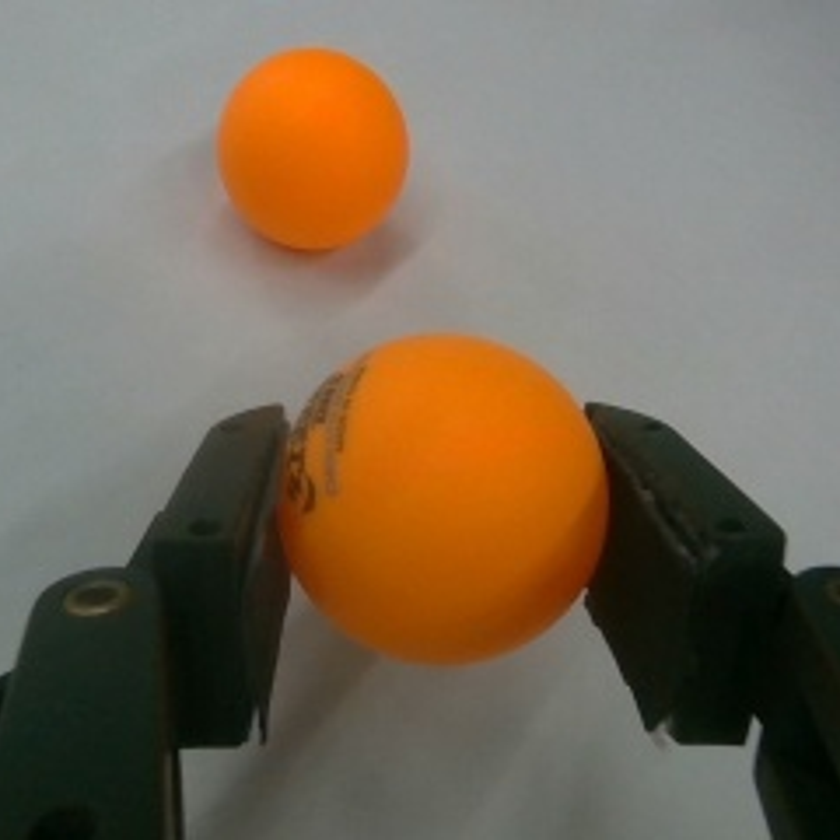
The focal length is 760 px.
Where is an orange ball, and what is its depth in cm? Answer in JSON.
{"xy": [446, 481], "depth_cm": 7.0}
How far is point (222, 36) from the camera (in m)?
0.21
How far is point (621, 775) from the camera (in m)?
0.12
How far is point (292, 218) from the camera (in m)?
0.15
